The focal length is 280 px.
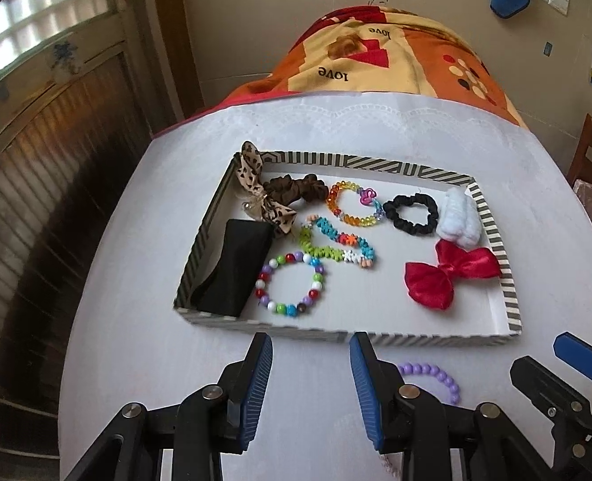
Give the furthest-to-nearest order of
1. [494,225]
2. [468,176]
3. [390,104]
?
1. [390,104]
2. [468,176]
3. [494,225]

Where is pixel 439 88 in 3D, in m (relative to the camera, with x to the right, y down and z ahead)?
(0.257, -0.292, 0.403)

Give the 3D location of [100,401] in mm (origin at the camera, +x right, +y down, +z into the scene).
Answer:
(-209, 158, 194)

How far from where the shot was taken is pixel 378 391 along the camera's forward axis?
7.4 centimetres

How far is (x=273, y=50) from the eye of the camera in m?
0.604

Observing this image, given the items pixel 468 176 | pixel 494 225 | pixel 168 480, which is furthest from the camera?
pixel 468 176

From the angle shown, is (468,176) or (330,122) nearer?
(468,176)

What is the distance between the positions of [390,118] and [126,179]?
0.527m

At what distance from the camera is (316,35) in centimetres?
49.6

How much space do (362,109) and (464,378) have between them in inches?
15.35

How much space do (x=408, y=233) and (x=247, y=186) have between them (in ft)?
0.660

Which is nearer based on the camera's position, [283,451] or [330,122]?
[283,451]

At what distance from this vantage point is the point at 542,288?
0.246m

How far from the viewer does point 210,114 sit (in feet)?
1.351

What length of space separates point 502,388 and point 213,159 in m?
0.465

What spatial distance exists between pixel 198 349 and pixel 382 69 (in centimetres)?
51.7

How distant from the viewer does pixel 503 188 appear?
35.2 cm

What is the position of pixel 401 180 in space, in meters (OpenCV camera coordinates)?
(0.142, -0.084, 0.349)

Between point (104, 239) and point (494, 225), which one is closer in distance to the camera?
point (494, 225)

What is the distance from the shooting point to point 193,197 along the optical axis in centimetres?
35.0

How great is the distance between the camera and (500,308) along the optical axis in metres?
0.224

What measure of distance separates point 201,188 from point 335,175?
18.4 cm

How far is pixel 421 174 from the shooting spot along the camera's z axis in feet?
1.100
